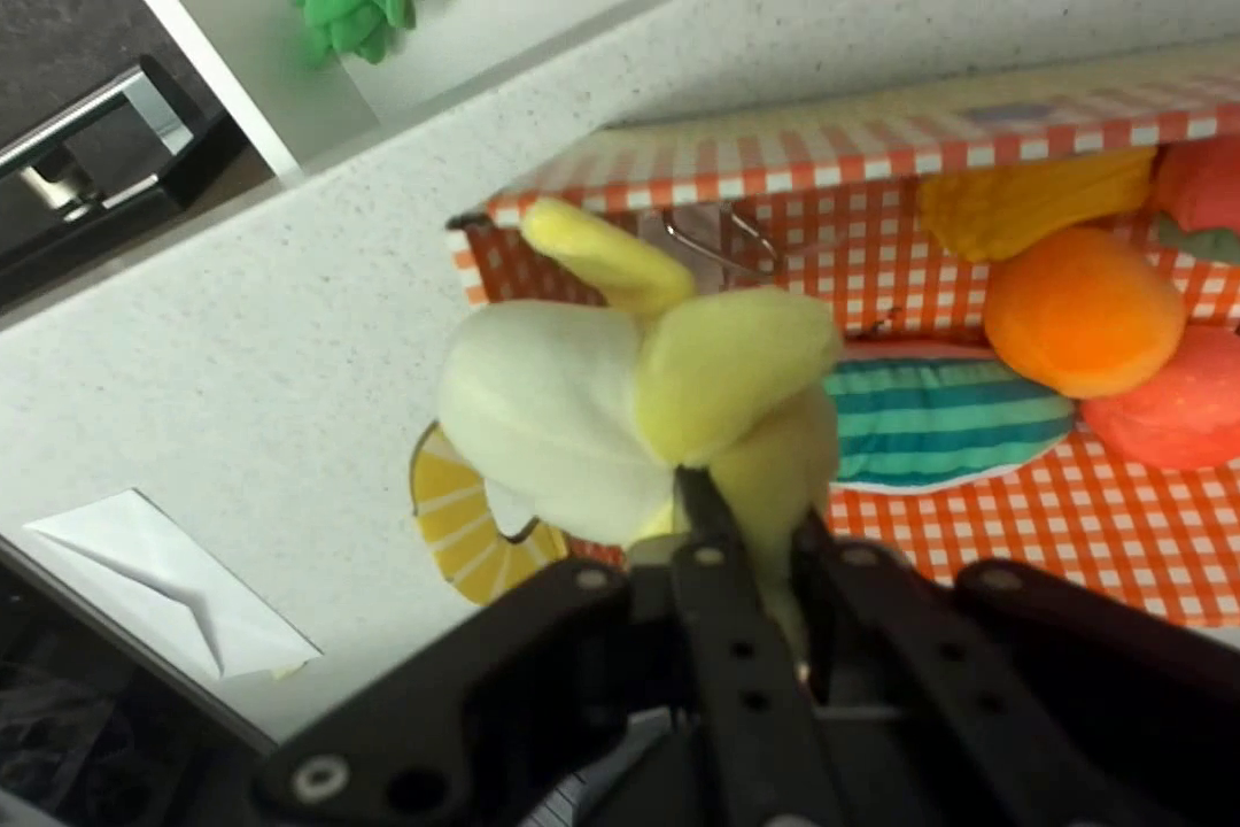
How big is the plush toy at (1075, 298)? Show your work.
Real size: about 5.3 cm
Endpoints: (1045, 239), (1122, 390)
Apparent size = sqrt((1122 - 1045)^2 + (390 - 239)^2) = 169 px
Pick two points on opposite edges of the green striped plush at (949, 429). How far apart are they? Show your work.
Real size: about 4.6 cm
Endpoints: (947, 358), (951, 485)
Apparent size = sqrt((951 - 947)^2 + (485 - 358)^2) = 127 px
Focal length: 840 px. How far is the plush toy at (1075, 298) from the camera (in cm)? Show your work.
Depth = focal length * real size / apparent size = 840 * 5.3 / 169 = 26.3 cm
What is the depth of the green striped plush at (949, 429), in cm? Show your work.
Depth = focal length * real size / apparent size = 840 * 4.6 / 127 = 30.4 cm
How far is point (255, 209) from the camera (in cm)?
32.4
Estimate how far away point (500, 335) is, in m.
0.17
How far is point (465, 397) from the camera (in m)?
0.17
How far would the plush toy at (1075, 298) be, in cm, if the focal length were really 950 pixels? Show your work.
Depth = focal length * real size / apparent size = 950 * 5.3 / 169 = 29.8 cm
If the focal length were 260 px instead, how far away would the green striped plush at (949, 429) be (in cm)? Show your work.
Depth = focal length * real size / apparent size = 260 * 4.6 / 127 = 9.4 cm
